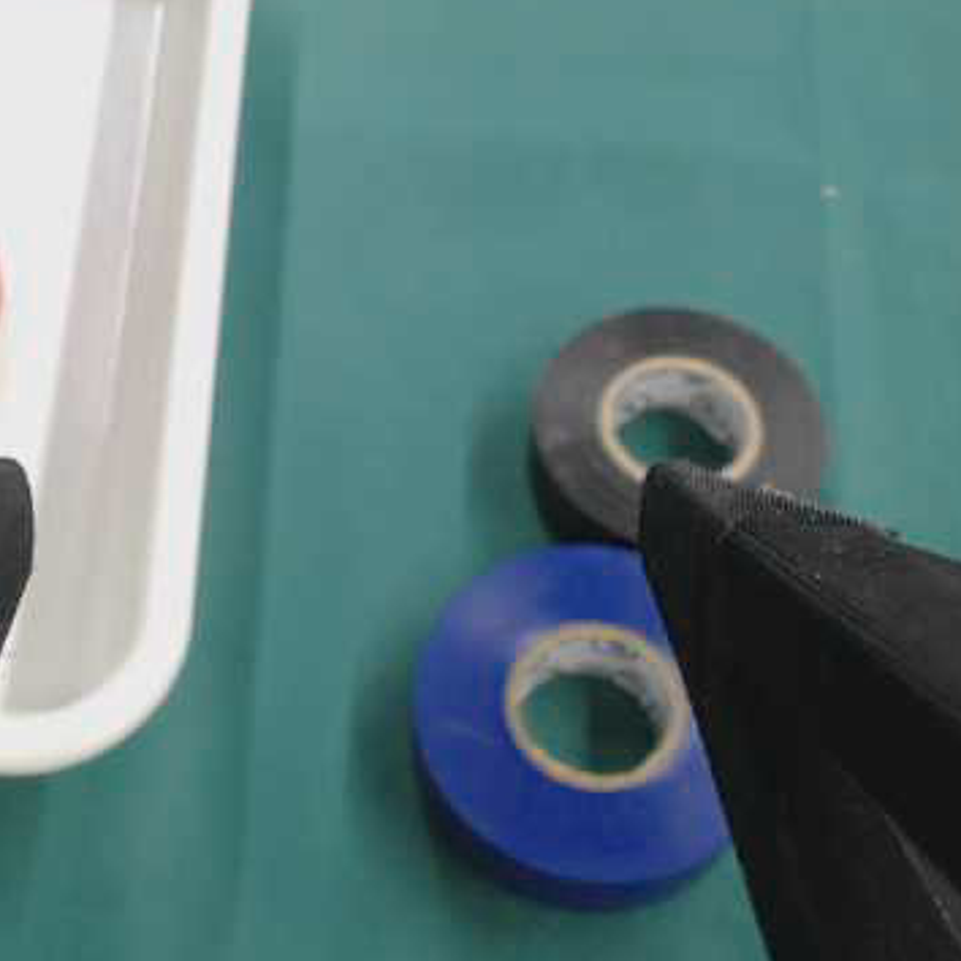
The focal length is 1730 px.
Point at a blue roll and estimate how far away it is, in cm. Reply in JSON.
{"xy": [574, 837], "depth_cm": 34.2}
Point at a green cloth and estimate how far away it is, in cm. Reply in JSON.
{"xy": [840, 71], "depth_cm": 48.3}
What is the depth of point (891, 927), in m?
0.13
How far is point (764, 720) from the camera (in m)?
0.14
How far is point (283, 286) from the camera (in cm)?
43.9
